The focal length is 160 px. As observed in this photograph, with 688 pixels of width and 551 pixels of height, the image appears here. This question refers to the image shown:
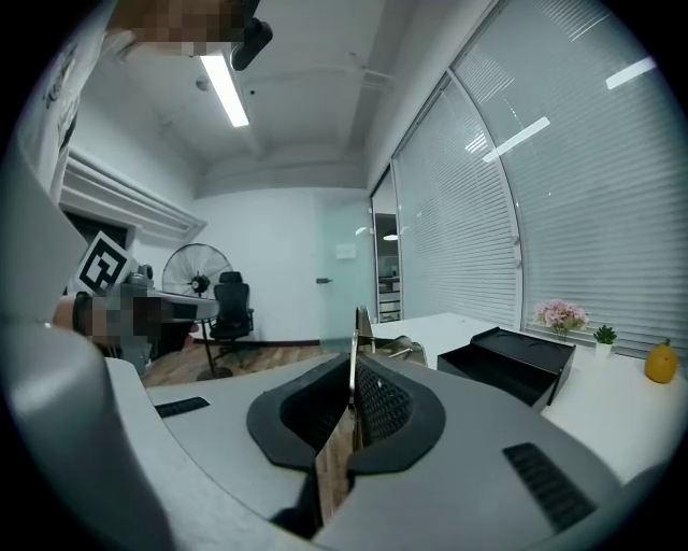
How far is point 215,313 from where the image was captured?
191 mm

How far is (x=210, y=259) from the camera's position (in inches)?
54.11

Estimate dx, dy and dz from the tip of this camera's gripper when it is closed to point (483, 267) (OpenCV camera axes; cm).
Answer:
(66.6, -7.2, 54.8)

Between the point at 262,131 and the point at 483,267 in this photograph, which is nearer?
the point at 483,267

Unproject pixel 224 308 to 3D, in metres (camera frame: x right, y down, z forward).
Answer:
(-1.706, 0.510, 1.882)

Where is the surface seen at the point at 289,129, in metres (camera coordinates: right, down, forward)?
(-0.947, -2.302, 2.047)

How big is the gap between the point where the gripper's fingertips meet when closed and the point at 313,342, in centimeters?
244.9

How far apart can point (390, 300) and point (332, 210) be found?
5.462ft

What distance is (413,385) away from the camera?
64 mm

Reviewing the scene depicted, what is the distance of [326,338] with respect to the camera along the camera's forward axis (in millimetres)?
2283

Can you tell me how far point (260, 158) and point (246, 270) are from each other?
1995 millimetres

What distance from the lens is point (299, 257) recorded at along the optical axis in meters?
2.312

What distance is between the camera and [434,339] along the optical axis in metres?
0.544

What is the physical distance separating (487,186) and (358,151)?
2.699 meters

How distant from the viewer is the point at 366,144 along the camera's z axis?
2.376 m

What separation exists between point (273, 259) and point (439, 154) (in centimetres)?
230.5

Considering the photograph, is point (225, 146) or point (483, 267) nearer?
point (483, 267)

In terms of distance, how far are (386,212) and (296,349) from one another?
8.306 feet

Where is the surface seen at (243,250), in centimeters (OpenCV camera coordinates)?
(-161.2, -32.5, 223.3)

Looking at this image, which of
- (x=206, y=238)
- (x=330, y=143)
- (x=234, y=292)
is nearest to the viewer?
(x=234, y=292)

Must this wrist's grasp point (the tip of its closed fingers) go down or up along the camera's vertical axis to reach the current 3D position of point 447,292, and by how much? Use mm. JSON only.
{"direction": "down", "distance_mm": 77}

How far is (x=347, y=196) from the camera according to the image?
2444mm

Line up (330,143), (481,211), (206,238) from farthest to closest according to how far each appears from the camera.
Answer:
(330,143) → (206,238) → (481,211)

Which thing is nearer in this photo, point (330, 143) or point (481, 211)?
point (481, 211)

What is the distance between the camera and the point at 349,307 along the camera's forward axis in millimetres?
2343

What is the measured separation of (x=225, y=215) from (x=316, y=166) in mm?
1741

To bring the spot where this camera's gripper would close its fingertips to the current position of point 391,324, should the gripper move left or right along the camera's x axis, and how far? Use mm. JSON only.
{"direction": "right", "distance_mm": 231}
